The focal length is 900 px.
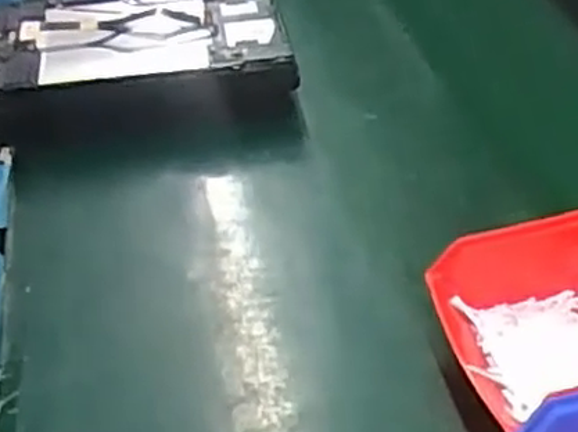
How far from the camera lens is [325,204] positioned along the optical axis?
664mm

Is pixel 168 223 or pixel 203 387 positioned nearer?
pixel 203 387

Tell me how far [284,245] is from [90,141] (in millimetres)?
184

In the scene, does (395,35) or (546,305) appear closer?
(546,305)

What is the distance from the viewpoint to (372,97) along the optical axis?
29.78 inches

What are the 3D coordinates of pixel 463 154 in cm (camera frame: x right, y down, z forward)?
(13.1, -4.7, 67.7)

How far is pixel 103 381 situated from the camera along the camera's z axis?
1.761 feet

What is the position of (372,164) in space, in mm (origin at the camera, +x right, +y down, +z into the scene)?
(64, -40, 690)

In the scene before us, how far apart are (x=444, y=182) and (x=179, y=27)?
25.4 centimetres

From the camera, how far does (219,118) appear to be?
71.3 centimetres

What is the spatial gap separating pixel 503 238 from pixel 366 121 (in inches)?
9.24

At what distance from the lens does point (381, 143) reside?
71.1cm

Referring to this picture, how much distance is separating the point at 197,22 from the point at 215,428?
0.36 meters

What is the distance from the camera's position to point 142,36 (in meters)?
0.74

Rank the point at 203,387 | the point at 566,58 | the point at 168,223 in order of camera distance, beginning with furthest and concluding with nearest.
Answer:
the point at 566,58 → the point at 168,223 → the point at 203,387

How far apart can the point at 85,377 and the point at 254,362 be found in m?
0.10

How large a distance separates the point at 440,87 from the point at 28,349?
0.41m

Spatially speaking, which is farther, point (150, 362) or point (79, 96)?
point (79, 96)

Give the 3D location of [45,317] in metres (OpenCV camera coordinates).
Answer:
(-0.156, 0.065, 0.581)

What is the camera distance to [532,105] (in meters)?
0.78

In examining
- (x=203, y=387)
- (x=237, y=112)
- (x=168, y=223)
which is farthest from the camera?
(x=237, y=112)

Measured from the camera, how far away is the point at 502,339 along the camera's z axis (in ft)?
1.71

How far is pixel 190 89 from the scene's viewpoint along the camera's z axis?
710 millimetres
